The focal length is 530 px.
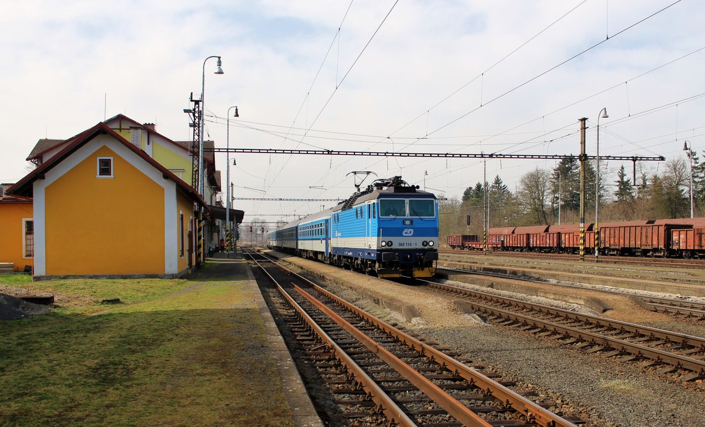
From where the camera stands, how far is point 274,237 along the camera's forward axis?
2655 inches

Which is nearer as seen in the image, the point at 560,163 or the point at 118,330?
the point at 118,330

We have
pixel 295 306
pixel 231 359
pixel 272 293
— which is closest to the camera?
pixel 231 359

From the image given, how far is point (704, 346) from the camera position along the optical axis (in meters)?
7.94

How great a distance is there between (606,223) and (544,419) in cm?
4093

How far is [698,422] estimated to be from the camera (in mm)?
5133

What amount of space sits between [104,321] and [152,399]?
220 inches

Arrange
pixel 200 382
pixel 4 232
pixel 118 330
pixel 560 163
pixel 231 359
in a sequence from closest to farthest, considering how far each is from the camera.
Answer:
1. pixel 200 382
2. pixel 231 359
3. pixel 118 330
4. pixel 4 232
5. pixel 560 163

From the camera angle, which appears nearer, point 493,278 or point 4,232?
point 493,278

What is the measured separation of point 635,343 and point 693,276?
48.5ft

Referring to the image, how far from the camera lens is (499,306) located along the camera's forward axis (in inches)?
510

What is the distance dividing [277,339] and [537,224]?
6679 cm

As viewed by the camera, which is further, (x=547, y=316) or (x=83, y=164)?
(x=83, y=164)

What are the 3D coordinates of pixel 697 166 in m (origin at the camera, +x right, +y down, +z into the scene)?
(37.97, -5.15, 58.53)

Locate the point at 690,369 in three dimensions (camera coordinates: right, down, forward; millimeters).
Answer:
(4373, 2021, 6883)

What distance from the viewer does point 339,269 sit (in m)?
25.7

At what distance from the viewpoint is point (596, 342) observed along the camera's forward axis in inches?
338

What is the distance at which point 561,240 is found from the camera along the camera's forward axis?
43875mm

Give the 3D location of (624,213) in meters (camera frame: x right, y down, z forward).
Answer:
(32.90, -0.04, 64.19)

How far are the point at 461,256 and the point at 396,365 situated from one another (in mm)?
34550

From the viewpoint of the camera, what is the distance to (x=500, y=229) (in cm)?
5681

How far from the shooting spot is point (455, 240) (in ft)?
213

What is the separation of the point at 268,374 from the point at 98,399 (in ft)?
6.36
